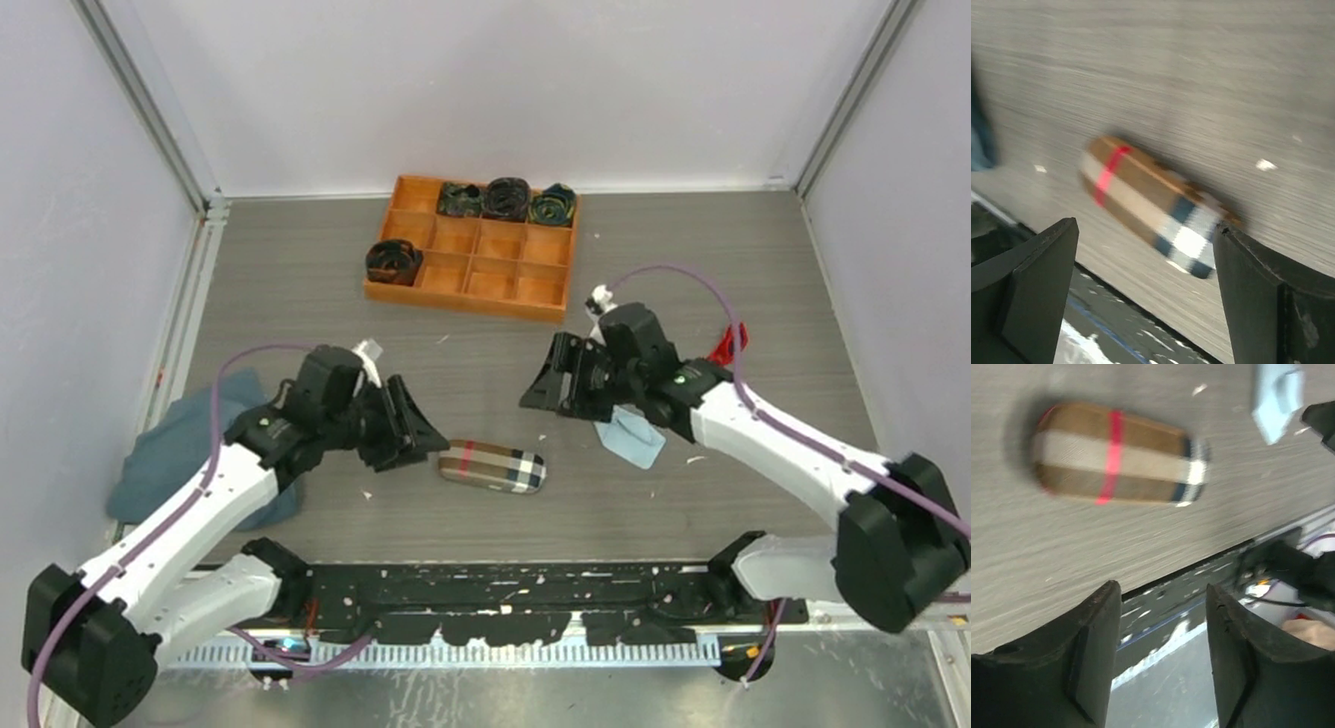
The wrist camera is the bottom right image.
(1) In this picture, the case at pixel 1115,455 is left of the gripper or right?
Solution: left
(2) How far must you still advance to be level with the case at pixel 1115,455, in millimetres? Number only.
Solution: 97
